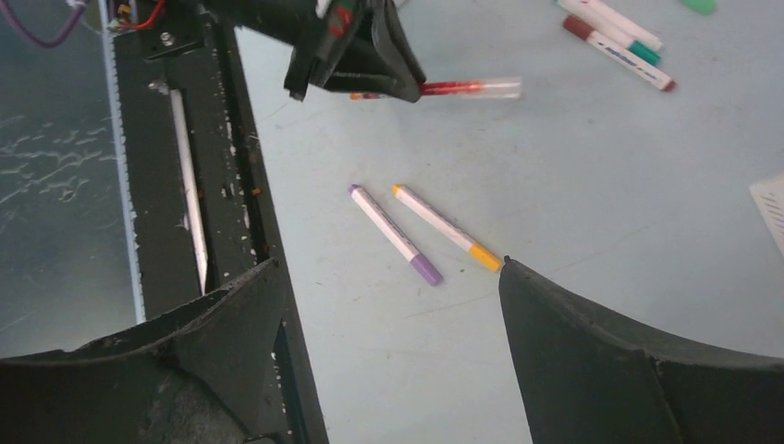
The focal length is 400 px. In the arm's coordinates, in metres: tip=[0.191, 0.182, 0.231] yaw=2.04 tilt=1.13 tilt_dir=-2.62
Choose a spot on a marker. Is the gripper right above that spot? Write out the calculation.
Marker: at (417, 261)
Going straight down, the gripper lands at: (417, 296)
Error right in the image ≈ 0.001 m
Error up in the image ≈ 0.031 m
Image right, in the arm's axes = (cos(yaw), sin(yaw)) = (cos(2.04), sin(2.04)) = (-0.452, 0.892)
Image up, in the arm's axes = (-sin(yaw), cos(yaw)) = (-0.892, -0.452)
Move = error right × image right + error up × image up = 0.001 × (-0.452, 0.892) + 0.031 × (-0.892, -0.452) = (-0.028, -0.013) m
New position = tip + move = (0.191, 0.182) + (-0.028, -0.013) = (0.163, 0.169) m
Length of the move = √((-0.028)² + (-0.013)²) = 0.031 m
Lined up (within 0.02 m)? 0.031 ≥ 0.02, so no
